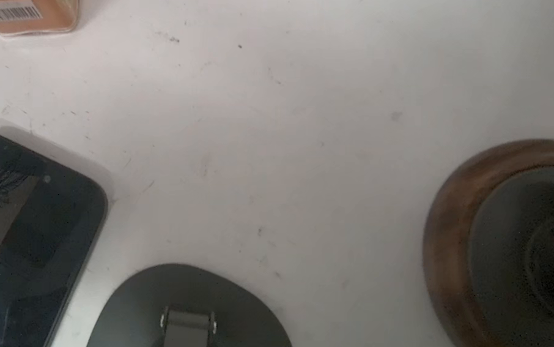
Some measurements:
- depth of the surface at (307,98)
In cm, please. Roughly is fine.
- 19 cm
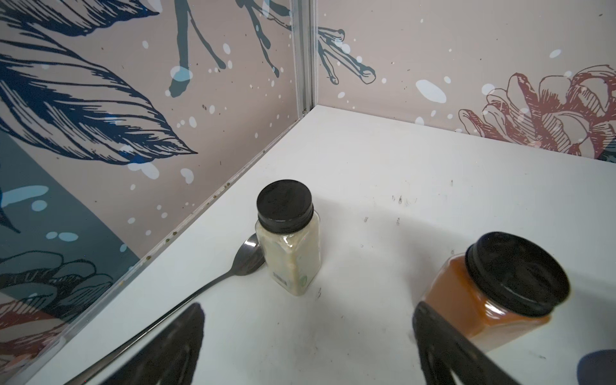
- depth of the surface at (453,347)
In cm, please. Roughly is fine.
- 7 cm
